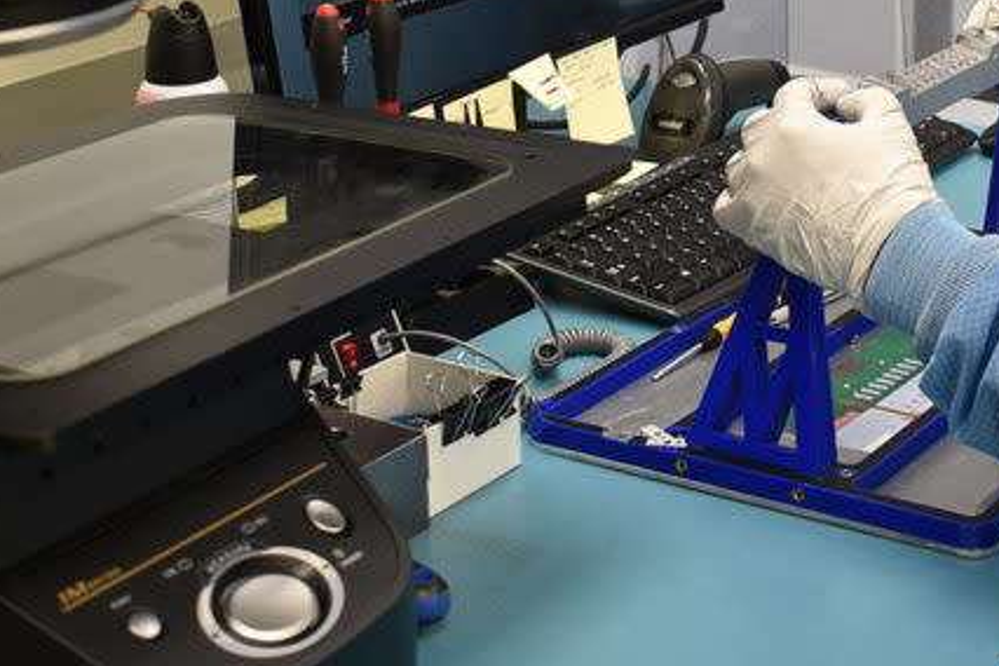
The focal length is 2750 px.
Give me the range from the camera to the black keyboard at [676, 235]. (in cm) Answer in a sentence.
The black keyboard at [676, 235] appears at a camera distance of 192.1 cm.
